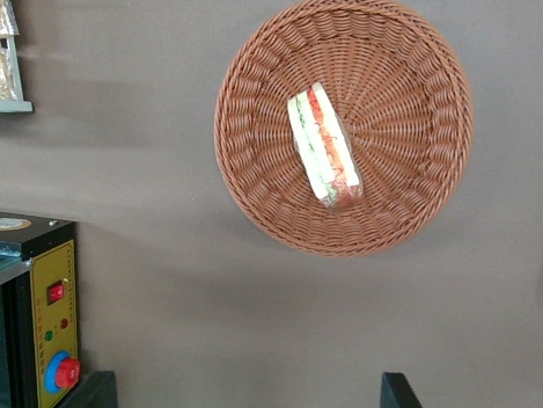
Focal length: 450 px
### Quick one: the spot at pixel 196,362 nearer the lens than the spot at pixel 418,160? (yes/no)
No.

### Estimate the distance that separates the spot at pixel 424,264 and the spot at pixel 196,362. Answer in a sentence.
They're about 0.361 meters apart.

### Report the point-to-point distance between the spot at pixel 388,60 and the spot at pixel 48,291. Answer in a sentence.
It's about 0.512 meters.

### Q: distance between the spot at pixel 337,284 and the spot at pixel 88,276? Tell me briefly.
Around 0.363 meters, point to point.

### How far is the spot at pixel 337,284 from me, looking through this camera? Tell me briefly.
0.608 meters from the camera.

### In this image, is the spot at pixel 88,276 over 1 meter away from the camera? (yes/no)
No.

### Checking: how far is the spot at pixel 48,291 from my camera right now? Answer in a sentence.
That's 0.580 meters.

